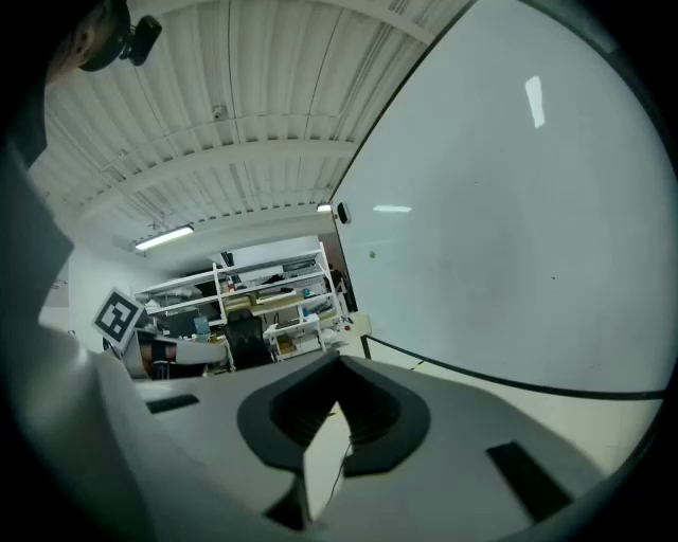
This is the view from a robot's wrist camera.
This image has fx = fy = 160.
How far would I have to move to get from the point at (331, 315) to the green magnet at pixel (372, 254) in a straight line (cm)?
about 239.7 cm

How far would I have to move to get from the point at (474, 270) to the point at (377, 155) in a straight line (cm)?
about 52.2 cm

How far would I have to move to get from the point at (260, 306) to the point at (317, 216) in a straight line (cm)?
about 234.9 cm

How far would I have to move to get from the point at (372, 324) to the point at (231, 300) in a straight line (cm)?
about 263.0 cm

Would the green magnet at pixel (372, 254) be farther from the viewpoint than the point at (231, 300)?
no

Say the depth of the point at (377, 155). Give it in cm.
about 53.0 cm

